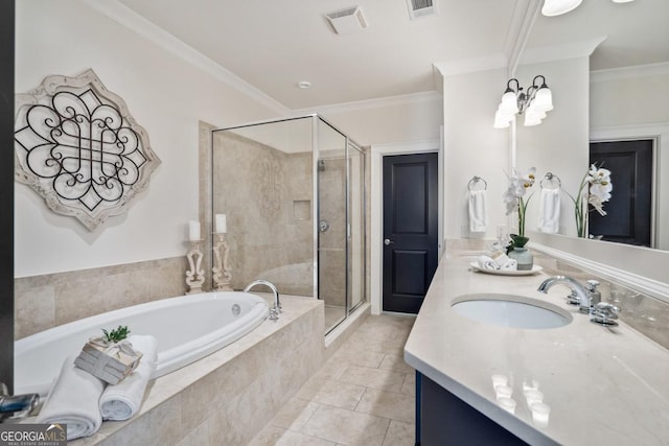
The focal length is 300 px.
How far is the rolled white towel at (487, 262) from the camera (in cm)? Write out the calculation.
Opposite edges: (477, 262), (497, 266)
Actual size ≈ 10.5 cm
Size in the image = √((497 − 477)² + (266 − 262)²) = 20 px
Distance from the camera = focal length × actual size / size in the image = 300 × 10.5 / 20 = 157.5 cm
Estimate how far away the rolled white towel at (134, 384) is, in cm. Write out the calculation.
Opposite edges: (150, 335), (112, 420)
Actual size ≈ 30.0 cm
Size in the image = √((150 − 112)² + (420 − 335)²) = 93 px
Distance from the camera = focal length × actual size / size in the image = 300 × 30.0 / 93 = 96.8 cm
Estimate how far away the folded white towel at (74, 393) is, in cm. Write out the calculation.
Opposite edges: (73, 356), (38, 423)
Actual size ≈ 22.4 cm
Size in the image = √((73 − 38)² + (423 − 356)²) = 76 px
Distance from the camera = focal length × actual size / size in the image = 300 × 22.4 / 76 = 88.4 cm
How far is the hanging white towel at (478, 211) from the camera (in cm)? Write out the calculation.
Opposite edges: (477, 190), (478, 232)
Actual size ≈ 36.7 cm
Size in the image = √((478 − 477)² + (232 − 190)²) = 42 px
Distance from the camera = focal length × actual size / size in the image = 300 × 36.7 / 42 = 262.1 cm
